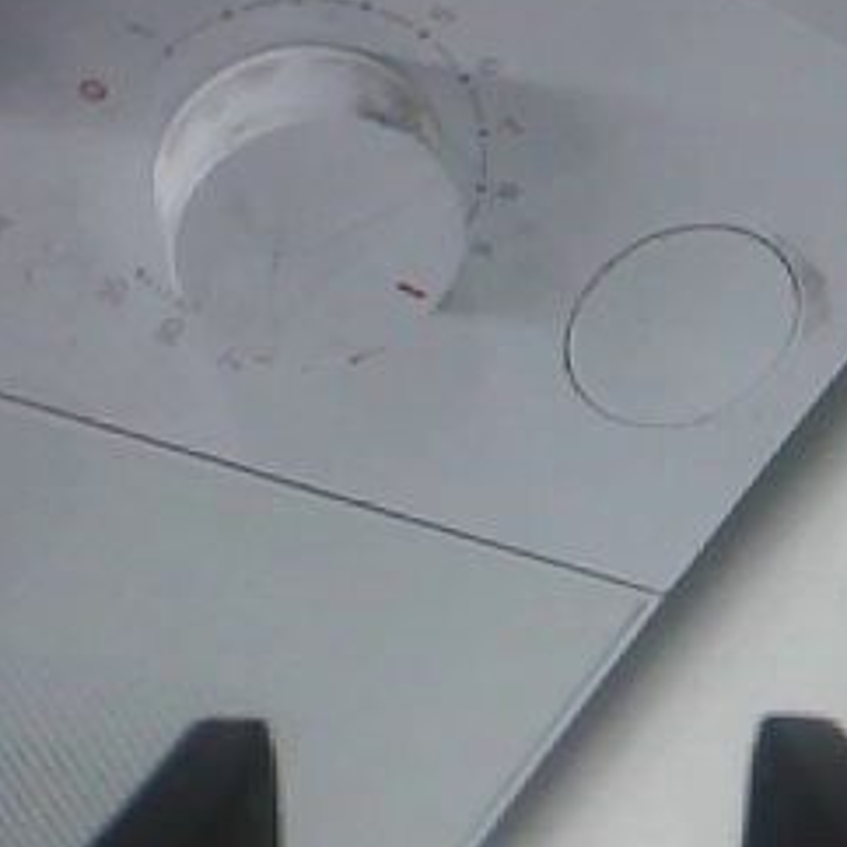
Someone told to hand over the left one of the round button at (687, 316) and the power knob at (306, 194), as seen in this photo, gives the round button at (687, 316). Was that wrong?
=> yes
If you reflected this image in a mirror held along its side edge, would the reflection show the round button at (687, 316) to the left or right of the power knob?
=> left
